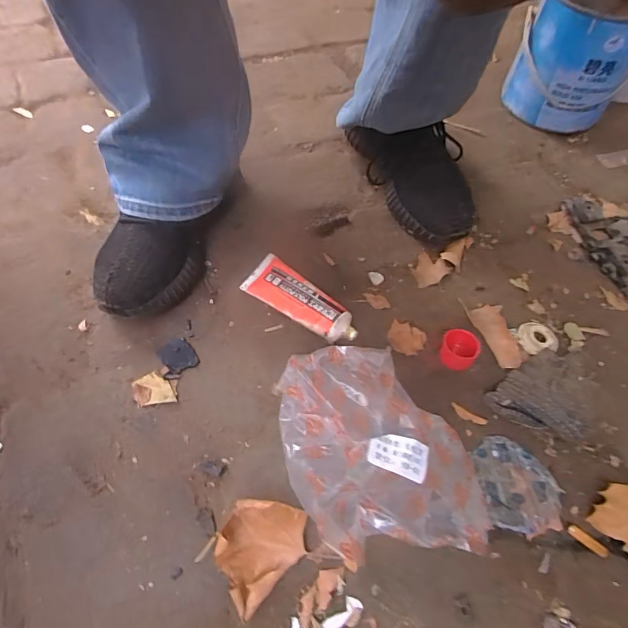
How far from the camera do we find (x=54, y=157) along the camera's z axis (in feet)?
2.01

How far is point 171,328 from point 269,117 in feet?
1.24

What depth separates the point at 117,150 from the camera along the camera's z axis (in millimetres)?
422

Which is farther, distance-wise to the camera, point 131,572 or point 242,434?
point 242,434

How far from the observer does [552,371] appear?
44.9 cm

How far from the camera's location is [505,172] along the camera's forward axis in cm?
65.2

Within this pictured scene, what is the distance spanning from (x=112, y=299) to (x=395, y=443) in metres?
0.29

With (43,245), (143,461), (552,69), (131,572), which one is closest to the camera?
(131,572)

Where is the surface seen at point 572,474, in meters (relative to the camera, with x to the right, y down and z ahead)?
(0.234, 0.145, 0.400)

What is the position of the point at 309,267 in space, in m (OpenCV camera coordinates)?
(-0.005, -0.054, 0.523)

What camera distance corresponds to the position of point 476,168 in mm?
652

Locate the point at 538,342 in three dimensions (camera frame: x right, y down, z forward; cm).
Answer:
(23.9, 3.0, 47.5)

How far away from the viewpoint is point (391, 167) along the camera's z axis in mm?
543

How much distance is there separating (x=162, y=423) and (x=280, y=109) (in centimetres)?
50.2

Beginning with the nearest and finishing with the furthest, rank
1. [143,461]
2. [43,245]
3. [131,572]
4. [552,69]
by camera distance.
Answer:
[131,572] → [143,461] → [43,245] → [552,69]

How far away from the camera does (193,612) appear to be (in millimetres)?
325

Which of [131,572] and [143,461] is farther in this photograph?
[143,461]

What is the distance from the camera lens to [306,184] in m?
0.60

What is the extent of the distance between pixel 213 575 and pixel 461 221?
44.4 centimetres

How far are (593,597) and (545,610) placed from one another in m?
0.04

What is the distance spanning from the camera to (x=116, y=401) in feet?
1.36

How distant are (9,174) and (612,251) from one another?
2.554 feet

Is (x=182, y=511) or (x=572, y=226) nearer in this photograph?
(x=182, y=511)
